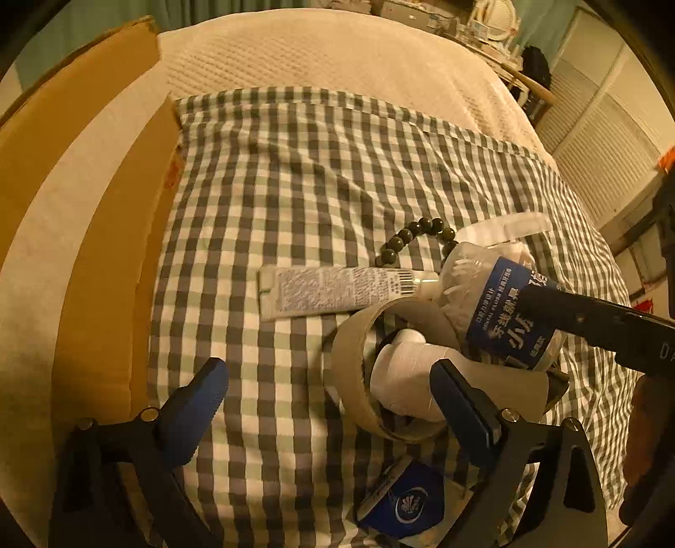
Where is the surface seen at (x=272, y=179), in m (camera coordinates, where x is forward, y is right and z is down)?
(0.193, -0.046, -0.087)

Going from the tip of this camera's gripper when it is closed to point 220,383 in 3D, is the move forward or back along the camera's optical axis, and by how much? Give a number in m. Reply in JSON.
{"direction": "back", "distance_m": 0.036}

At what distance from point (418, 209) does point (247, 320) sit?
0.539 ft

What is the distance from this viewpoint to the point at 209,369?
0.297 ft

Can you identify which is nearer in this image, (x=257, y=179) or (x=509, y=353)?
(x=509, y=353)

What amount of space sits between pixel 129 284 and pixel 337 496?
6.56 inches

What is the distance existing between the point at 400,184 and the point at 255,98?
0.183m

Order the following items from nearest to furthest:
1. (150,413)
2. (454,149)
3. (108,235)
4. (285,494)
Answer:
1. (150,413)
2. (108,235)
3. (285,494)
4. (454,149)

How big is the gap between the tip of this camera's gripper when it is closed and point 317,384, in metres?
0.026

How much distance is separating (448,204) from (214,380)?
0.233 meters

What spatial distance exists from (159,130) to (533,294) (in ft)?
0.819

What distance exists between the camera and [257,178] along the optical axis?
192 millimetres

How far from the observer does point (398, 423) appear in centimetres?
13.9

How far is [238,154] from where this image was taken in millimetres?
201

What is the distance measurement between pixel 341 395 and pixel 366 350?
0.123 feet

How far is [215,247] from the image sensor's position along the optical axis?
6.56 inches

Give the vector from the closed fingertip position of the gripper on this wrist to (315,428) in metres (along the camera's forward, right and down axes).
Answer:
(0.002, -0.007, 0.046)

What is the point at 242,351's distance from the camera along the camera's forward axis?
0.470ft

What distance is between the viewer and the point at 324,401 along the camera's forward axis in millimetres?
140

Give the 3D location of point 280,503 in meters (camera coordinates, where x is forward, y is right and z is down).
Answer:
(0.109, -0.028, 0.124)

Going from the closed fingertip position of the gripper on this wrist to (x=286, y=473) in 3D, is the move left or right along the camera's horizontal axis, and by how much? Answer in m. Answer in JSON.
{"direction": "left", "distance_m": 0.024}

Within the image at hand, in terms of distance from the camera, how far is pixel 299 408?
135 mm

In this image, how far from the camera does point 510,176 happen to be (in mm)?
245

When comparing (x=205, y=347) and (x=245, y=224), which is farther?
(x=245, y=224)

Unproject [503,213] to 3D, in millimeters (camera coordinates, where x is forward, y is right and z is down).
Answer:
(231, 194, -83)

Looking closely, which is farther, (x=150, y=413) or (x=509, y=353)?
(x=509, y=353)

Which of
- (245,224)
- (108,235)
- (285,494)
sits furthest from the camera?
(245,224)
